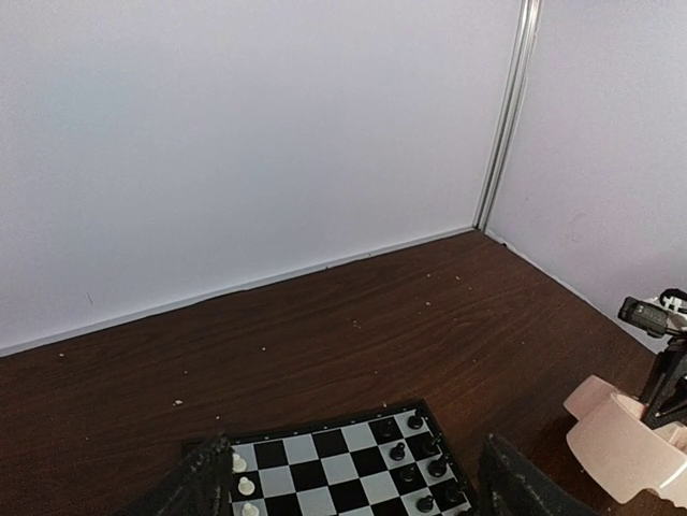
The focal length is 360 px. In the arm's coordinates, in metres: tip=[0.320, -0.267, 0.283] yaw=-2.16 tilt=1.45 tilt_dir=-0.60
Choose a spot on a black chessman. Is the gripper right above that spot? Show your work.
Black chessman: at (427, 500)
Going straight down, the gripper lands: below the image
Gap right in the image ≈ 0.096 m
Gap up in the image ≈ 0.086 m
Image right, in the arm's axes = (cos(yaw), sin(yaw)) = (cos(-2.16), sin(-2.16)) = (-0.556, -0.831)
Image up, in the arm's axes = (-sin(yaw), cos(yaw)) = (0.831, -0.556)
Move = gap right × image right + gap up × image up = 0.096 × (-0.556, -0.831) + 0.086 × (0.831, -0.556) = (0.018, -0.128) m
New position = tip + move = (0.320, -0.267) + (0.018, -0.128) = (0.338, -0.395) m
Distance to move = √(0.018² + (-0.128)²) = 0.129 m
Lined up (within 0.02 m)? 0.129 ≥ 0.02, so no
